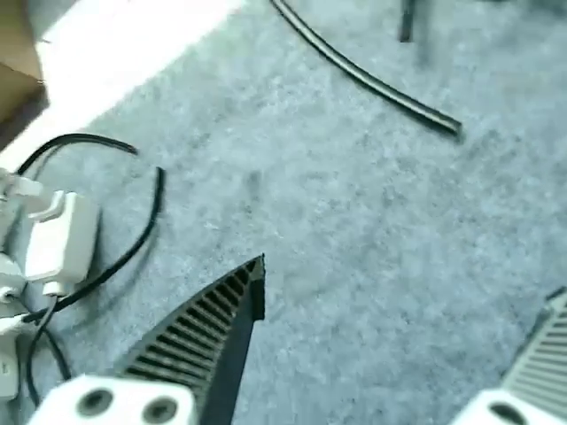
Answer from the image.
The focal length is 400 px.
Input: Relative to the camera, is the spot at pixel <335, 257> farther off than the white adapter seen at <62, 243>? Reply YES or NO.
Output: NO
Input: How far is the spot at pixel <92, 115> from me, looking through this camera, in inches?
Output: 9.8 inches
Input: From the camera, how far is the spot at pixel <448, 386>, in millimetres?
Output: 139 millimetres
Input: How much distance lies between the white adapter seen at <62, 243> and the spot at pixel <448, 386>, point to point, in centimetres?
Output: 19.0 centimetres
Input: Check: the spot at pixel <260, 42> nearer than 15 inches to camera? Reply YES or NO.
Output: YES
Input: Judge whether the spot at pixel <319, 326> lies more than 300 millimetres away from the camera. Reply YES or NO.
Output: NO
